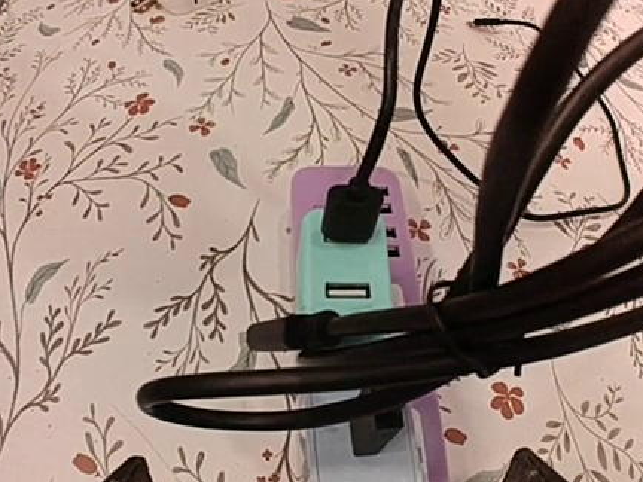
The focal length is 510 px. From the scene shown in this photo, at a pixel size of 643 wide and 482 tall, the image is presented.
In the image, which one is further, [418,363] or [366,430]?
[366,430]

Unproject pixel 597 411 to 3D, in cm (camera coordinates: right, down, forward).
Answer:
(12.4, 7.8, 19.7)

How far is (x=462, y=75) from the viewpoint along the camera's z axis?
32.4 centimetres

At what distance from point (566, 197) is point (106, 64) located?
0.303m

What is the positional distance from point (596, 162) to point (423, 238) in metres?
0.141

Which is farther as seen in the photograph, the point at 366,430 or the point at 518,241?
the point at 518,241

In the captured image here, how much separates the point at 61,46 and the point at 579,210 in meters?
0.360

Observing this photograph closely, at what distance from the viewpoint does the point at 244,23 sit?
1.116 ft

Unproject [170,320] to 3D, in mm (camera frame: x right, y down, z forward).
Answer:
(-65, 34, 210)

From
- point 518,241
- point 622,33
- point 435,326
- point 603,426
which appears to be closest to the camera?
point 435,326

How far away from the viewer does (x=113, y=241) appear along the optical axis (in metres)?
0.230

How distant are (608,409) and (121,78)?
33.3 centimetres

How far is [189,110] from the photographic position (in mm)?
284

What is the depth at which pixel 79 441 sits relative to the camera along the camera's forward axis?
0.176m

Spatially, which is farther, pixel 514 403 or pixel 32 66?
pixel 32 66

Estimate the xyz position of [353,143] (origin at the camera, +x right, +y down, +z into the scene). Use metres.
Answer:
(0.018, -0.054, 0.277)

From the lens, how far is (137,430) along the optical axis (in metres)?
0.182

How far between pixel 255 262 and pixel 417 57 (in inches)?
7.68

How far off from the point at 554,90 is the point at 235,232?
7.94 inches

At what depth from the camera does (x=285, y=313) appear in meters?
0.216

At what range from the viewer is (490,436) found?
0.626 ft

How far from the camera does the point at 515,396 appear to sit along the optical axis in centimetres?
20.1

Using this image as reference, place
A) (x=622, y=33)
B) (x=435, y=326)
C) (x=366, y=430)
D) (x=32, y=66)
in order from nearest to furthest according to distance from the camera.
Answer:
1. (x=435, y=326)
2. (x=366, y=430)
3. (x=32, y=66)
4. (x=622, y=33)
